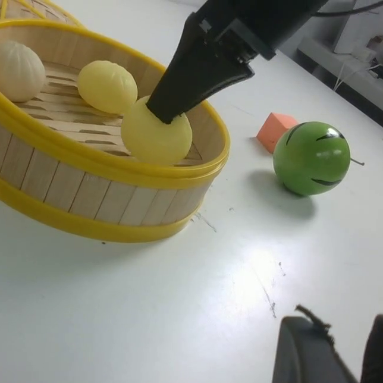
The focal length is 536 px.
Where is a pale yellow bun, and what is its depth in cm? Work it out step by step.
Pixel: (107, 86)
Edge pixels: (95, 108), (120, 66)
Size in pixels = sqrt((120 - 95)^2 + (108 - 66)^2) = 49 px
Actual size ≈ 4.3 cm
Distance from the camera = focal length * actual size / size in pixels = 536 * 4.3 / 49 = 47.0 cm
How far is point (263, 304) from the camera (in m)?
0.41
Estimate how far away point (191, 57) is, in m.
0.36
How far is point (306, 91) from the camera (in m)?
0.94
